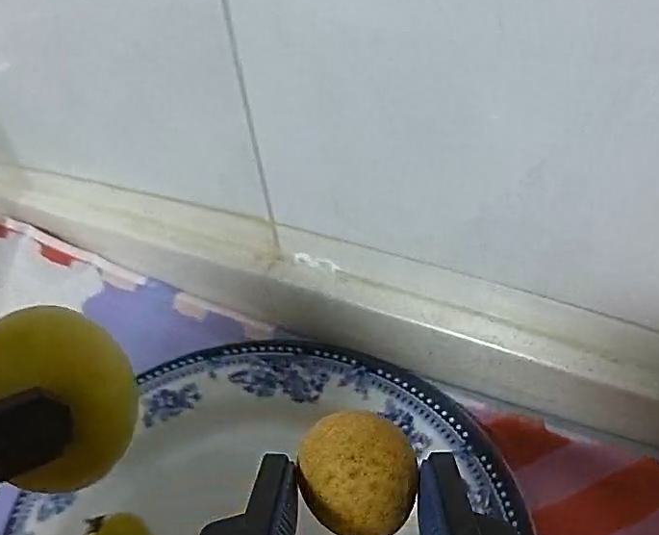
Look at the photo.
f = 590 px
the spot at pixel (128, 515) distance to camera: 203 millimeters
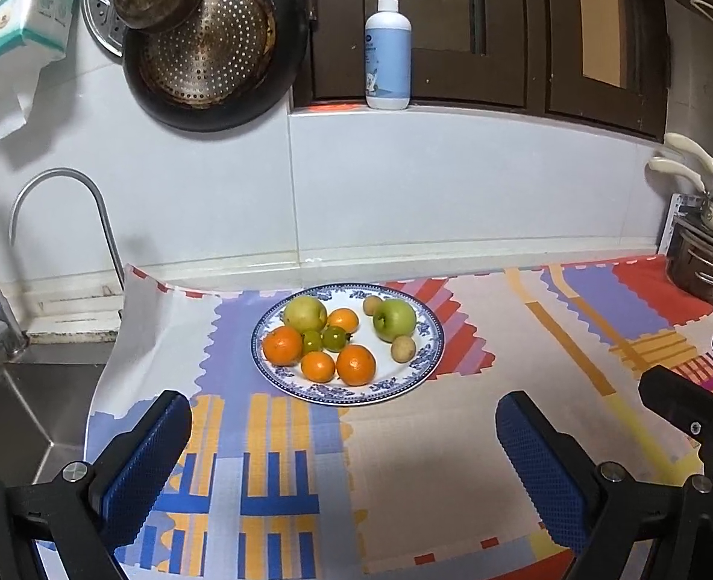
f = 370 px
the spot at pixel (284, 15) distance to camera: 312 millimeters
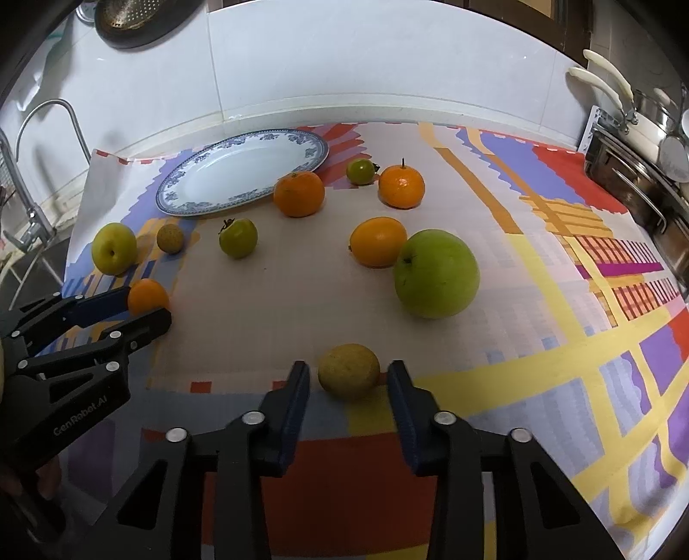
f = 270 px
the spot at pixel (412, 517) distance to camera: 85 millimeters
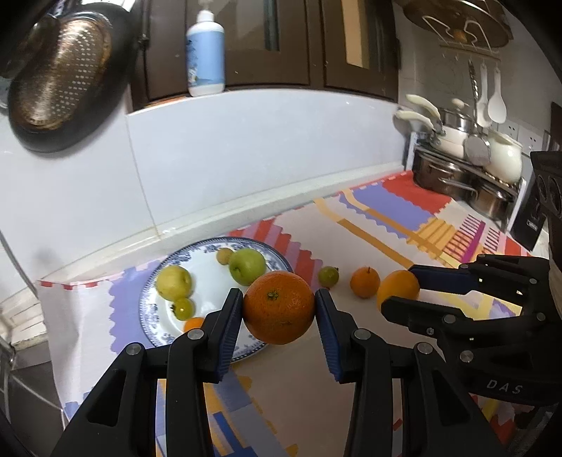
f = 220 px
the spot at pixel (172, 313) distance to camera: 240 millimeters
